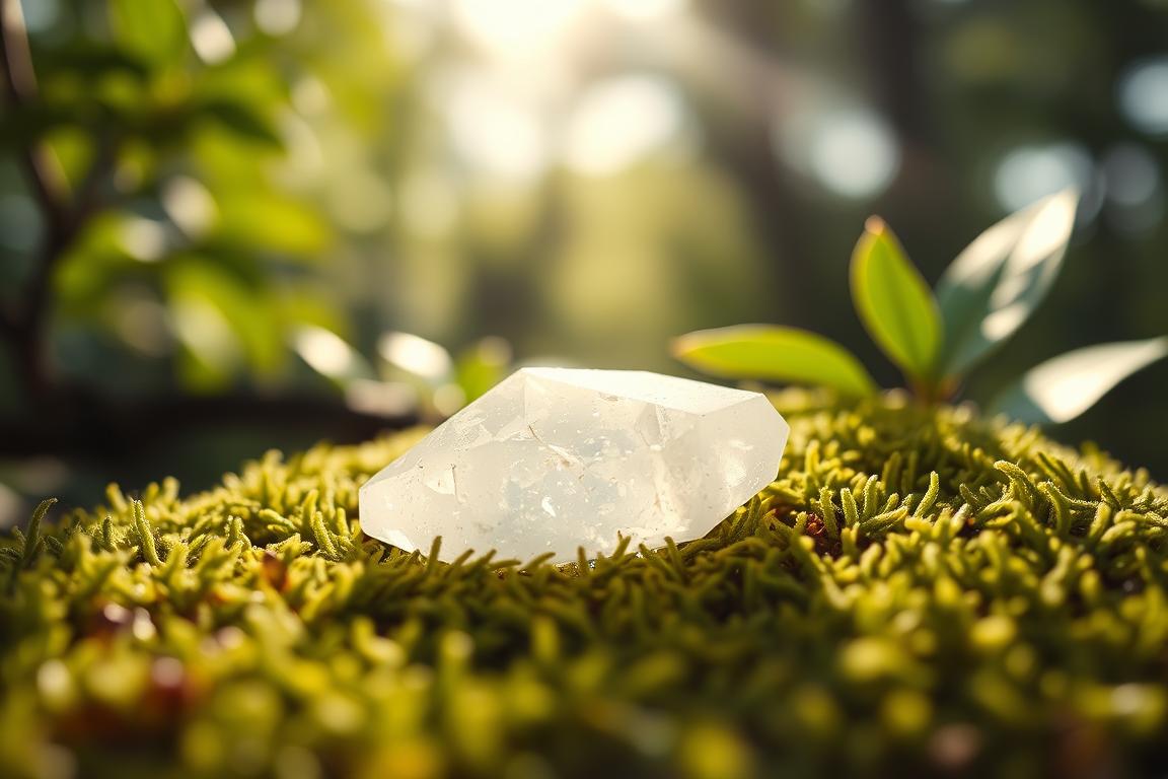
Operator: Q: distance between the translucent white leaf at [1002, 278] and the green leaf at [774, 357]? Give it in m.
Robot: About 0.040m.
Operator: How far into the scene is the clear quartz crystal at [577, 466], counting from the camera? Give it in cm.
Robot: About 10.7cm.
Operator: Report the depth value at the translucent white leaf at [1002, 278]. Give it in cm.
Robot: About 15.4cm.
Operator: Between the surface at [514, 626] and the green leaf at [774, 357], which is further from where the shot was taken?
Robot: The green leaf at [774, 357].
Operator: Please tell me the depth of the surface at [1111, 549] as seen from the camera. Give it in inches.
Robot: About 3.8in.
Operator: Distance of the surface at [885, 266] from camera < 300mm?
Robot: Yes.
